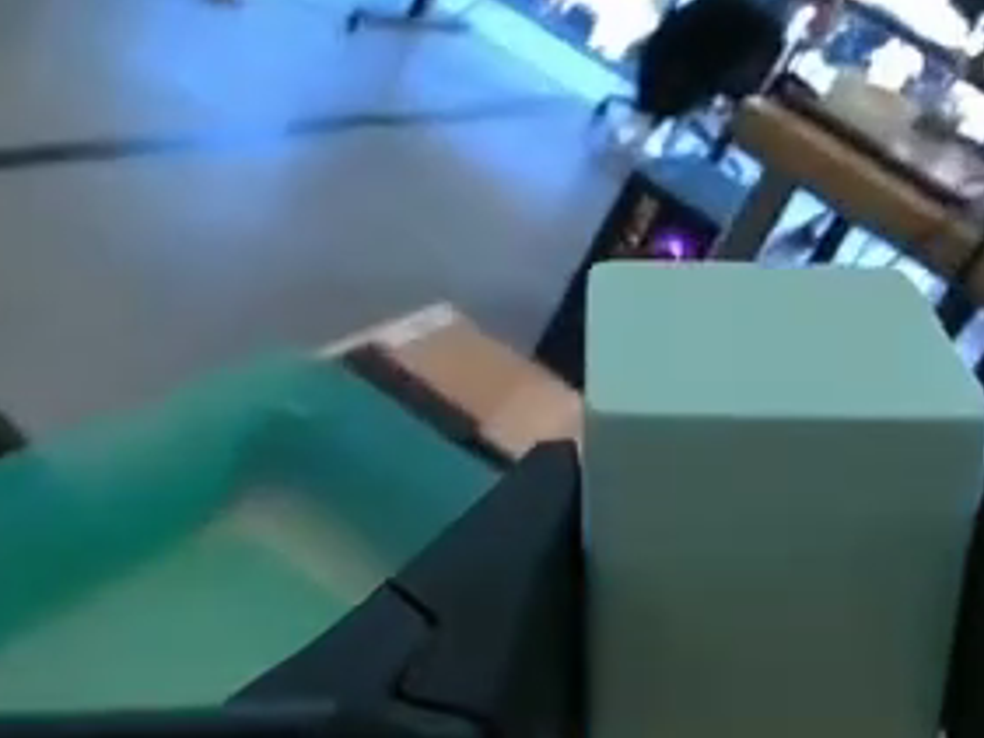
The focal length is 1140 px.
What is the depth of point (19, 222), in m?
1.99
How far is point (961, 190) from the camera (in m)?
1.65
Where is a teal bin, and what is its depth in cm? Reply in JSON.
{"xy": [103, 578], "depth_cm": 31.6}
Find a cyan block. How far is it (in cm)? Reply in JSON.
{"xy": [786, 400], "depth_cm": 8.4}
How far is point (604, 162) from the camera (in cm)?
395.3
